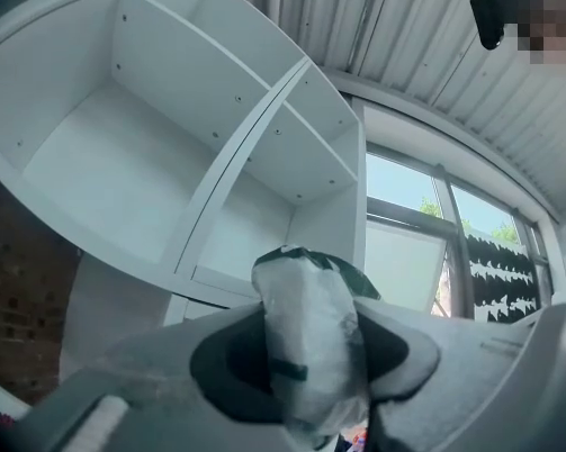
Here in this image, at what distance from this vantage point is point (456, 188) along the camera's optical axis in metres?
1.135

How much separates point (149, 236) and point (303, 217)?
0.385m

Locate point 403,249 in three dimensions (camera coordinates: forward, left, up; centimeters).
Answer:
(101.0, -82.9, -17.8)

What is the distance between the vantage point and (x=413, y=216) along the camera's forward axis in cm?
91.4

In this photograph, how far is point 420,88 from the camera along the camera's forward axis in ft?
2.818

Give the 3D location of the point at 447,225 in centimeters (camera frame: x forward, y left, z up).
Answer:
(88.5, -115.5, -2.3)

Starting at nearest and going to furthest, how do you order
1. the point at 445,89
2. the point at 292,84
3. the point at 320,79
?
1. the point at 292,84
2. the point at 320,79
3. the point at 445,89

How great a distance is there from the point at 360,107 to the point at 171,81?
3.926 ft

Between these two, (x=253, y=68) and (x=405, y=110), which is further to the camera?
(x=405, y=110)

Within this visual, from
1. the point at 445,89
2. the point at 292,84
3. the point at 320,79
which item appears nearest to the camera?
the point at 292,84

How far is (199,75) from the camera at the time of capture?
235 millimetres

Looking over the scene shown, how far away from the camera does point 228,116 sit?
0.309 metres

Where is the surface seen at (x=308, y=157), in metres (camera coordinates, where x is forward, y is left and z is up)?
(0.360, -0.056, 0.154)

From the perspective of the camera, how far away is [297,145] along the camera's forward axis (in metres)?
0.336

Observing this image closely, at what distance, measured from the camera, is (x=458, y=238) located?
2.754ft

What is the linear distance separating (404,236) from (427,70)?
1.353m

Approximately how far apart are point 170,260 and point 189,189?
0.903 ft

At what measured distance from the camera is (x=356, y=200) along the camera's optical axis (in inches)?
14.32

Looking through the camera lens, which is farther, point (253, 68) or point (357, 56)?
point (357, 56)

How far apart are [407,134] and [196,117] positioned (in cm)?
147.2

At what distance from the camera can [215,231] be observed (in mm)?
394

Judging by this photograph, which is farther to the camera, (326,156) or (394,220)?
(394,220)

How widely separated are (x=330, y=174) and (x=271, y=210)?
7.93 inches
